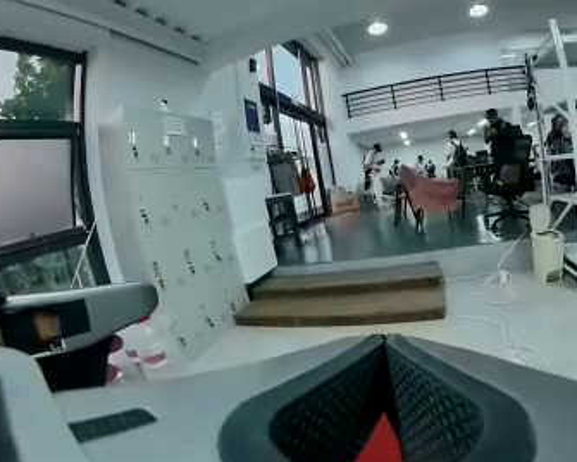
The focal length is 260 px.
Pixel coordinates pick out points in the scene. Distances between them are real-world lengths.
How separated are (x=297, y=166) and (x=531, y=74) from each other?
339.5cm

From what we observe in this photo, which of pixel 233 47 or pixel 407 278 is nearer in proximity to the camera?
pixel 407 278

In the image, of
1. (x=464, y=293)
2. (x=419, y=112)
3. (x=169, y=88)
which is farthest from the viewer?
(x=419, y=112)

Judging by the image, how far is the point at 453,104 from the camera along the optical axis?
3.996m

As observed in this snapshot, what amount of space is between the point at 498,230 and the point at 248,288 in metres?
2.606

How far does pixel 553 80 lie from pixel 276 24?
2.672 meters

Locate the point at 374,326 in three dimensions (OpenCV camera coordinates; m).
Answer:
(0.579, 0.700, 1.747)

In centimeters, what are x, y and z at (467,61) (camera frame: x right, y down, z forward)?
(341.6, -361.2, 383.3)

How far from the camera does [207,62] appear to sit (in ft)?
9.089

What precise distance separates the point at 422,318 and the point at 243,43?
309.2 centimetres

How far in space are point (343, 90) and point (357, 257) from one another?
4.311 metres

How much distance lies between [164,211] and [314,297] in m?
1.360

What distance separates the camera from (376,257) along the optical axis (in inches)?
93.62

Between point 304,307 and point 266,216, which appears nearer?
point 304,307

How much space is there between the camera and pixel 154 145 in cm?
187.2

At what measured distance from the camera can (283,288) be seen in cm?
246.6

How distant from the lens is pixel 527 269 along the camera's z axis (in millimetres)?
1598

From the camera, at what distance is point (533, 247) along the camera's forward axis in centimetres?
146.1

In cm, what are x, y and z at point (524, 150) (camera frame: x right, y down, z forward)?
(245.9, -88.2, 192.2)

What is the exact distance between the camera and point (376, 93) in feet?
15.698

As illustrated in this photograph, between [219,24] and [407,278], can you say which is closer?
[407,278]

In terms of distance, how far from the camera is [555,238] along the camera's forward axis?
122.7cm

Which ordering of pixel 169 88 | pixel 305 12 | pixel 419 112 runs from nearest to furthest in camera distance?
pixel 305 12, pixel 169 88, pixel 419 112
